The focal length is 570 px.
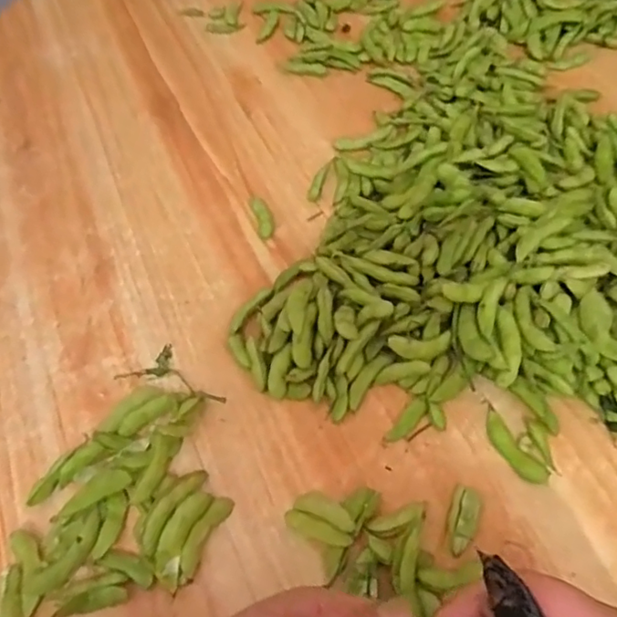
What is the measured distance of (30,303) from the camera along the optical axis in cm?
47.2

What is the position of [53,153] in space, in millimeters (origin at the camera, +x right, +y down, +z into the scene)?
(-260, -157, 579)

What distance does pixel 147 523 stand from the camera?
34.9 cm

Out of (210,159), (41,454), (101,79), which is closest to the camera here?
(41,454)

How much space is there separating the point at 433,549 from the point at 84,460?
0.233 meters

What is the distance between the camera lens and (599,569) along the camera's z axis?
1.083 feet

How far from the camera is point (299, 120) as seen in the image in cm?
57.0

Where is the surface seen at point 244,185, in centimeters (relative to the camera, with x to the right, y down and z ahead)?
(-5.9, -11.3, 52.5)

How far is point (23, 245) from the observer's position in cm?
50.6

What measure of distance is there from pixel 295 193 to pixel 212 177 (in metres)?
0.083

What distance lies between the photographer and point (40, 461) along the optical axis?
39.3cm

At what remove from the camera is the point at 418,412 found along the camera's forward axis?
0.389 m

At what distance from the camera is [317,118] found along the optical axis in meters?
0.569

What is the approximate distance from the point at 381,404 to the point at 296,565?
118 millimetres

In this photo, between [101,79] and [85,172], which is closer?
[85,172]

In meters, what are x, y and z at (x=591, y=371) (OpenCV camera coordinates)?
(0.184, 0.041, 0.370)

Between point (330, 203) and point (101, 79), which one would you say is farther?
point (101, 79)

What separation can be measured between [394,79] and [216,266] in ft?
0.938

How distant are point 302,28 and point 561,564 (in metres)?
0.583

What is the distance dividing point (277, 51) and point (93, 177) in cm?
25.1

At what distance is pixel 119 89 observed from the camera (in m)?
0.625

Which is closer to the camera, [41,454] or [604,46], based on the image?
[41,454]

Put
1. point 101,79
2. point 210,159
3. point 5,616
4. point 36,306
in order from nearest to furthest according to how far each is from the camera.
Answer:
point 5,616
point 36,306
point 210,159
point 101,79
